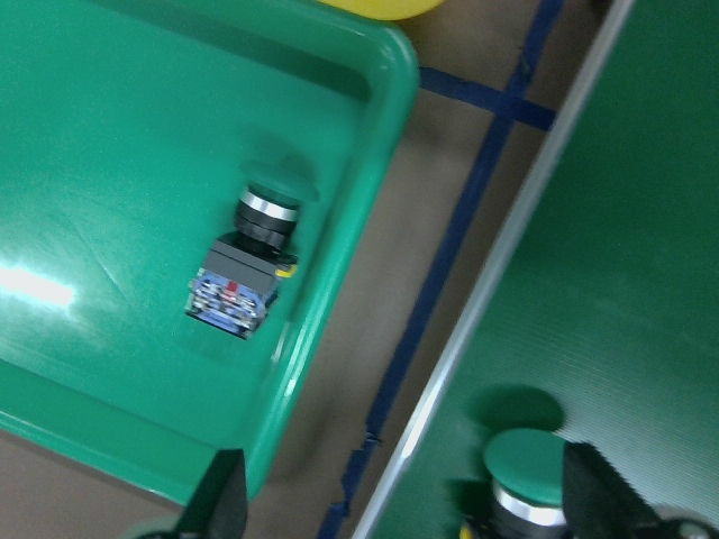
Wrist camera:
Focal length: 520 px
How much left-right adjustment before the fingers are lined up with the green tray near (x=138, y=106)? No need to be exact. Use a full sentence. Taken left-right from the claw, the green tray near (x=138, y=106) is located 12 centimeters left.
How far ahead of the fingertips is the green tray near (x=138, y=106), measured along the gripper's pointing direction? No need to be exact. Use a full sentence. The along-axis distance from the fingertips to the green tray near (x=138, y=106) works out to 11 centimeters.
Relative to the claw's center line in the wrist camera, how far up or down is the green tray near (x=138, y=106)? No need to be exact. Use a full sentence. According to the wrist camera, the green tray near (x=138, y=106) sits relative to the claw's center line at 13 centimeters up.
The gripper should point straight at the green button near (x=522, y=457). How far must it move in each in-plane direction? No need to be exact. Use a full sentence. The sideways and vertical offset from the gripper's axis to the green button near (x=522, y=457) is 5 centimeters right and 2 centimeters down.
